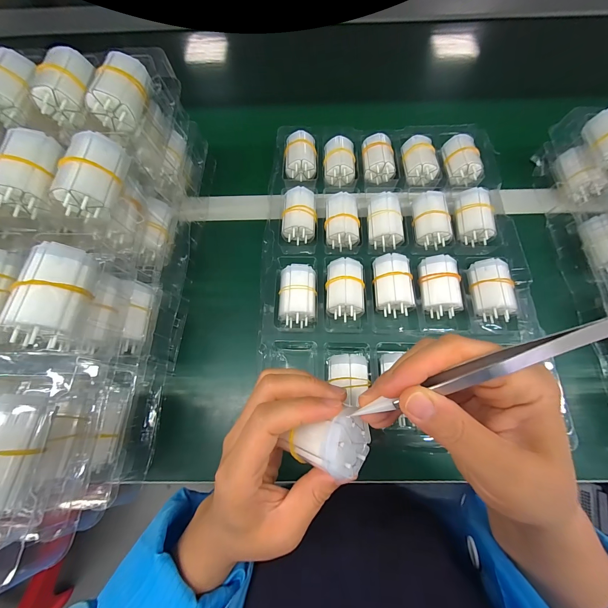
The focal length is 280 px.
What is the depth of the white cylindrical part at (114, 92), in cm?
24.9
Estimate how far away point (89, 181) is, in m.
0.20
